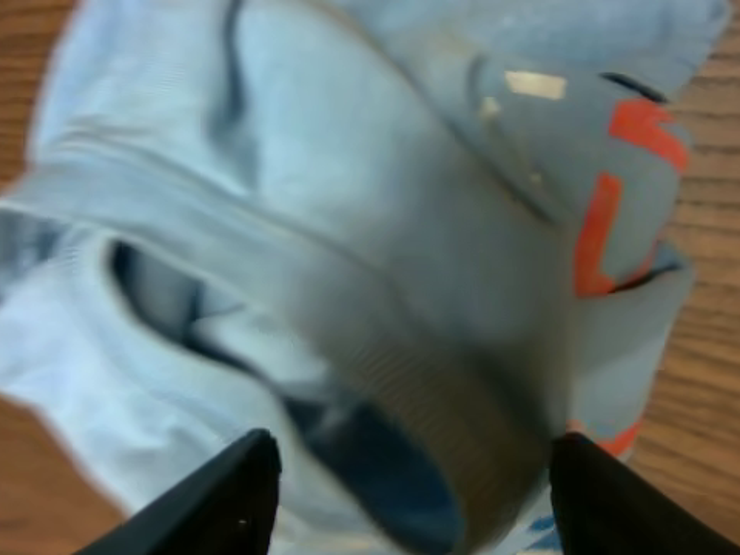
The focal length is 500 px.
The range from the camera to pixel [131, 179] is 12.3 centimetres.
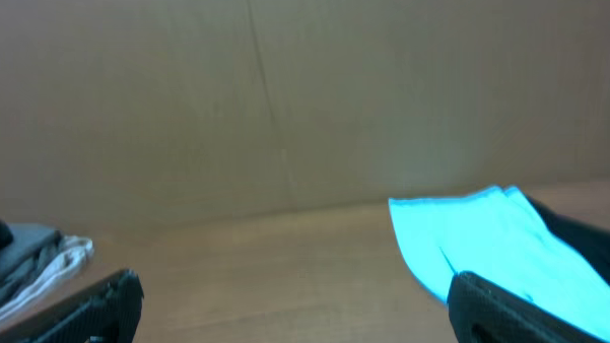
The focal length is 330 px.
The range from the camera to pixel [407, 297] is 46.5 centimetres.
